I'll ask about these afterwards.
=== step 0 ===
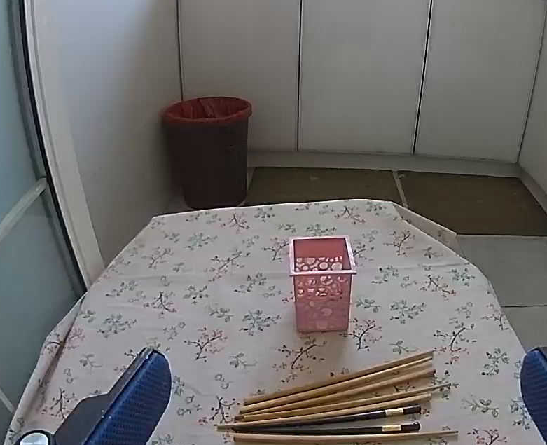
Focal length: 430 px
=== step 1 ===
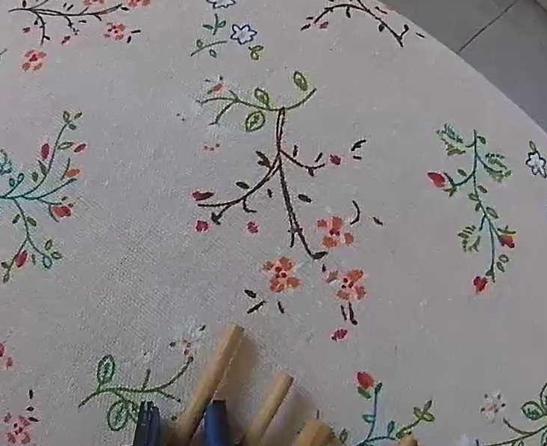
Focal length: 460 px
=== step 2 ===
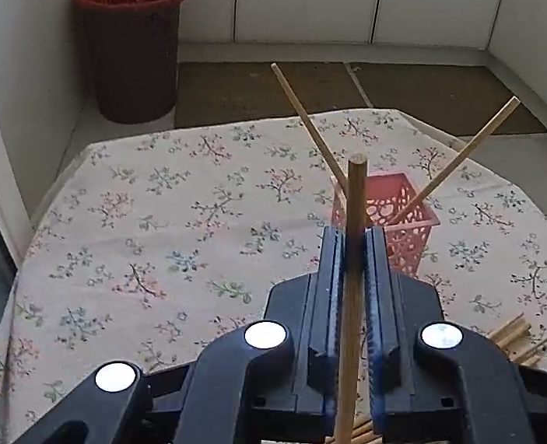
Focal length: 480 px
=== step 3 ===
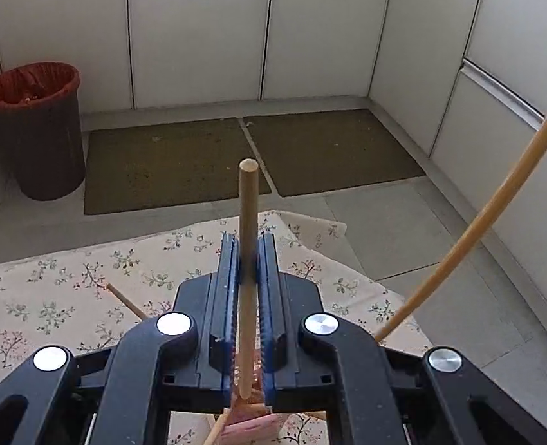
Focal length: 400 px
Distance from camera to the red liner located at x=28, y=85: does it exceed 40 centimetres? yes
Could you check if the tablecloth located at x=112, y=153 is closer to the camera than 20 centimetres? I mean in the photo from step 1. yes
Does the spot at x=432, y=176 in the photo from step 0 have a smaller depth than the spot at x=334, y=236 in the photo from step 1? no
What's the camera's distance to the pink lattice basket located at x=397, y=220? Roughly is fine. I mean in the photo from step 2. 42 centimetres
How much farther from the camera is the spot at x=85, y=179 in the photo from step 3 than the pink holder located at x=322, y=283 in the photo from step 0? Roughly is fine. 50 centimetres
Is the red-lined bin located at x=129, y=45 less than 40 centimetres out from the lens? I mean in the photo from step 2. no
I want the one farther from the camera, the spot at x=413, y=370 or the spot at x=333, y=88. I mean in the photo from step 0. the spot at x=333, y=88
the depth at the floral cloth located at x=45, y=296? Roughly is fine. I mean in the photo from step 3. 46 centimetres
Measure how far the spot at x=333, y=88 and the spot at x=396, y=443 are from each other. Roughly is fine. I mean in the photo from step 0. 117 centimetres
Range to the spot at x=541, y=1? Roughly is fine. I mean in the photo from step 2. 104 centimetres
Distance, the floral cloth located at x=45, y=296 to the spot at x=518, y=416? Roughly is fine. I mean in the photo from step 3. 53 centimetres
